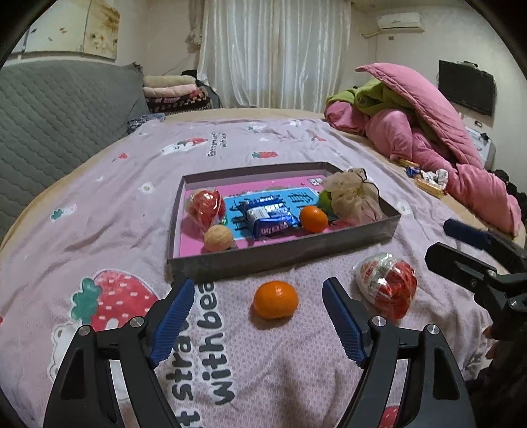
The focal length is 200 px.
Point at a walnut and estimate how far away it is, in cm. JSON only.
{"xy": [217, 237], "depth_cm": 21.3}
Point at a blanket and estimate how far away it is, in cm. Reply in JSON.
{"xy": [98, 230], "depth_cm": 24.8}
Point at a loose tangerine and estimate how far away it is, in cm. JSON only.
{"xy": [275, 300], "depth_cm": 16.2}
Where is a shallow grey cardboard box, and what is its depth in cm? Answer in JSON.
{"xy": [283, 255], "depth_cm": 20.8}
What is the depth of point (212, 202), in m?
0.241
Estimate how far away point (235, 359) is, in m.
0.137
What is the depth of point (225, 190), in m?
0.360
